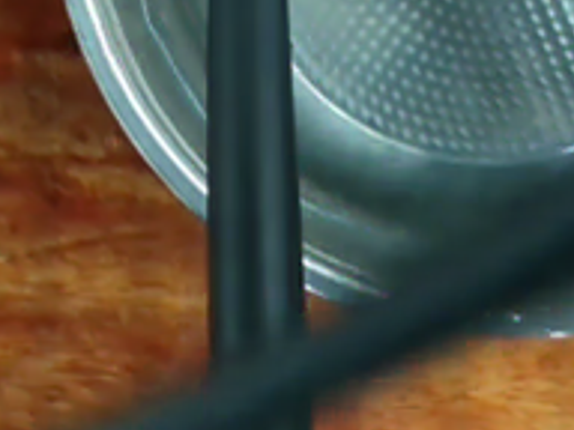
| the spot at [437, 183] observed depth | 49.5 centimetres |
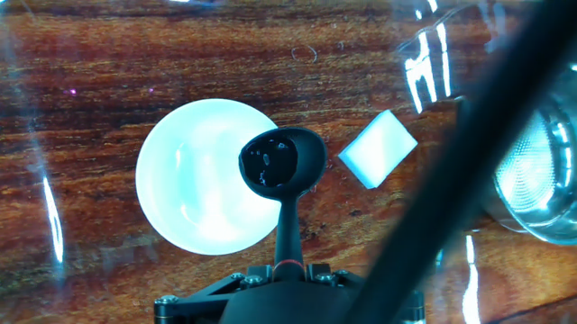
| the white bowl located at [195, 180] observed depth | 53.9 centimetres |
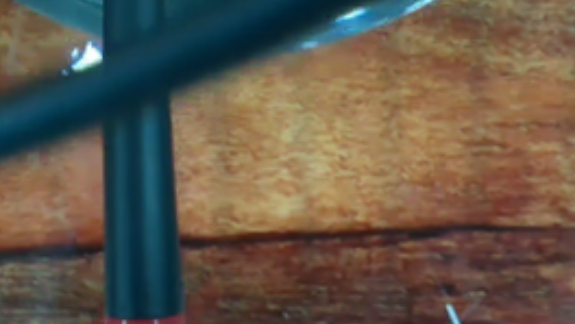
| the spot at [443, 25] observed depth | 45.8 centimetres |
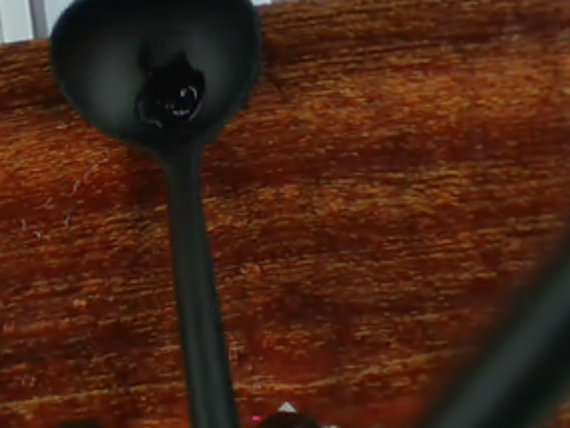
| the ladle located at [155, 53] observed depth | 41.1 centimetres |
